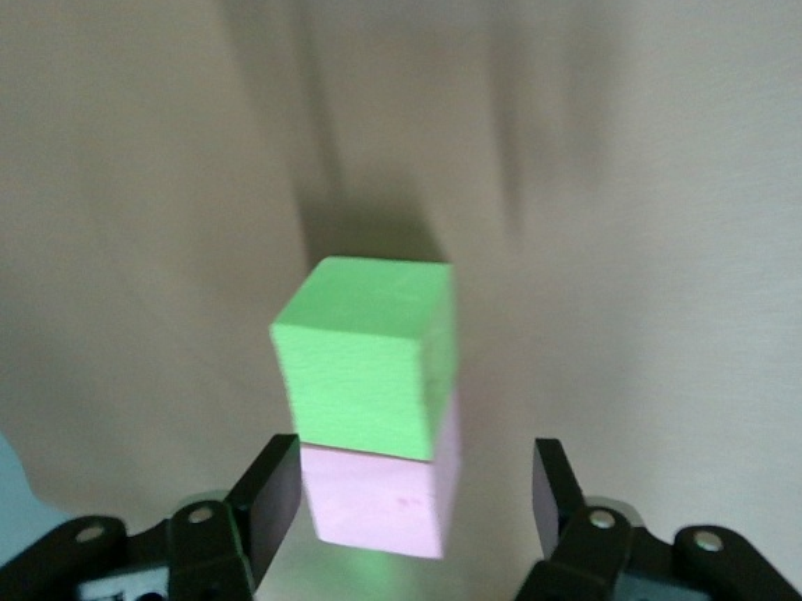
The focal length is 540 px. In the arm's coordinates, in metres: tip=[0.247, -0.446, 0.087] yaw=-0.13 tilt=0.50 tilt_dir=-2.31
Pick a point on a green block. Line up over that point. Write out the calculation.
Green block: pixel (366, 350)
Going straight down, the gripper lands at: (491, 310)
Error right in the image ≈ -0.033 m
Error up in the image ≈ 0.014 m, after correcting for the viewing angle (in raw pixels, the point is below the landing spot)
Image right, in the arm's axes = (cos(yaw), sin(yaw)) = (cos(-0.13), sin(-0.13)) = (0.992, -0.130)
Image up, in the arm's axes = (-sin(yaw), cos(yaw)) = (0.130, 0.992)
Move = error right × image right + error up × image up = -0.033 × (0.992, -0.130) + 0.014 × (0.130, 0.992) = (-0.031, 0.018) m
Goal = tip + move = (0.247, -0.446) + (-0.031, 0.018) = (0.216, -0.428) m
Distance to move = √((-0.031)² + 0.018²) = 0.036 m
Lined up already (within 0.02 m)? 0.036 ≥ 0.02, so no
